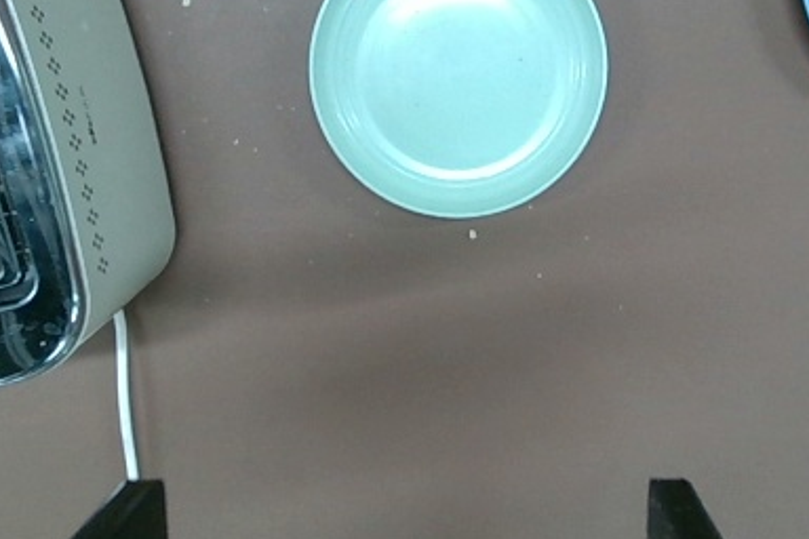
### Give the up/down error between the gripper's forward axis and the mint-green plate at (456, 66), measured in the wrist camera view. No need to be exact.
0.11 m up.

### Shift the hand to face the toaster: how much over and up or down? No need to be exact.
Jog 0.19 m left and 0.05 m up.

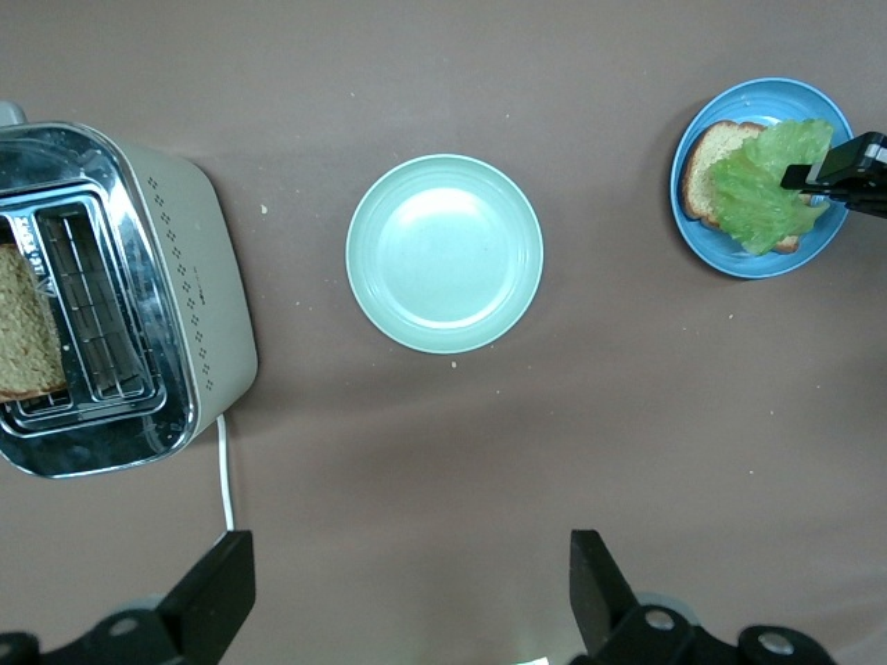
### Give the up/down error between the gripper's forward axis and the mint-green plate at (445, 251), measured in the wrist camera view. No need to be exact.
0.12 m up.

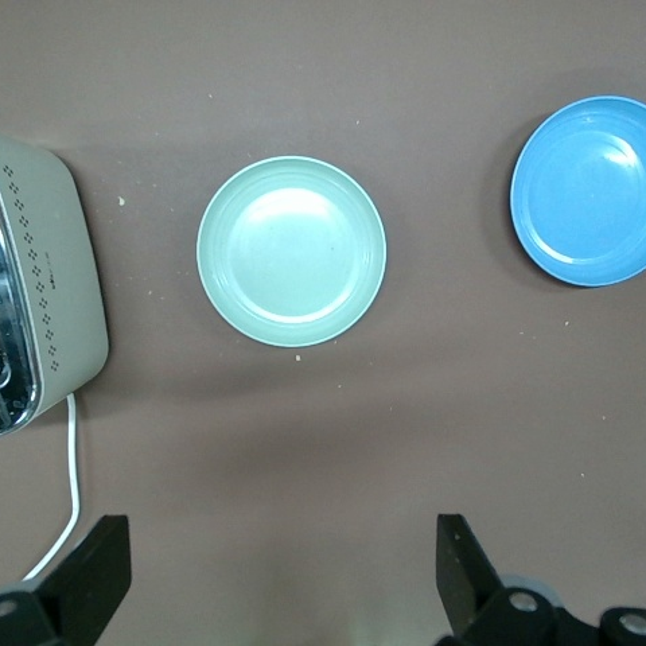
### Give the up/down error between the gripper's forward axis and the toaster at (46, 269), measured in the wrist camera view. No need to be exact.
0.09 m up.

